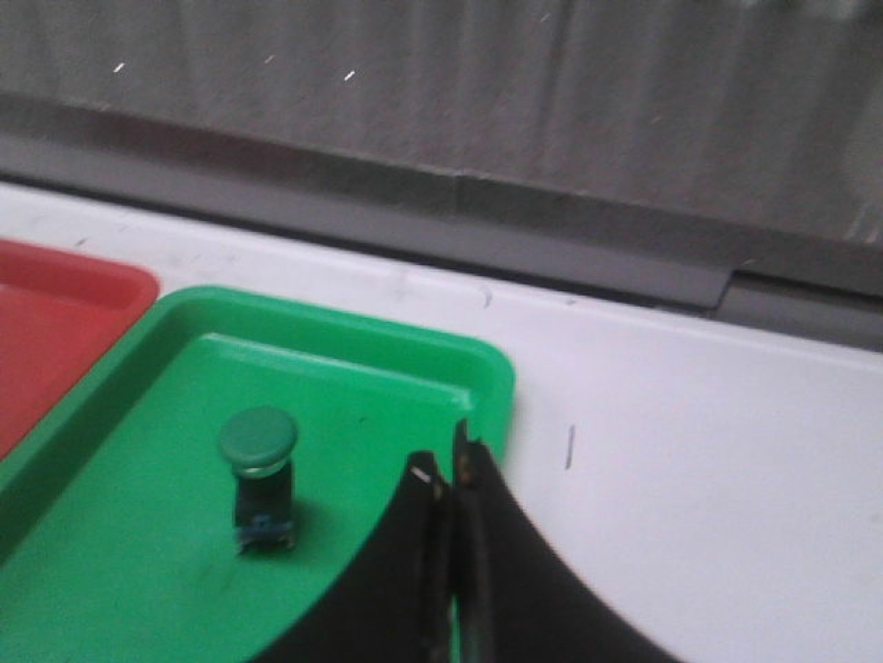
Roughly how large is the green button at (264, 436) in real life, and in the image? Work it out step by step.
Actual span ≈ 3.7 cm
Edge pixels: (218, 443), (297, 432)
Apparent span = sqrt((297 - 218)^2 + (443 - 432)^2) = 80 px
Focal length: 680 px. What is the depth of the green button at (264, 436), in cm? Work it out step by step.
Distance from the camera = focal length * actual span / apparent span = 680 * 3.7 / 80 = 31.4 cm
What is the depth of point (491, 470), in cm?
10.2
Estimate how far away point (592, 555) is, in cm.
38.0
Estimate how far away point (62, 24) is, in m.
0.69
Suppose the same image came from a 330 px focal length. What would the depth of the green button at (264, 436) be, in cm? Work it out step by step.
Distance from the camera = focal length * actual span / apparent span = 330 * 3.7 / 80 = 15.3 cm
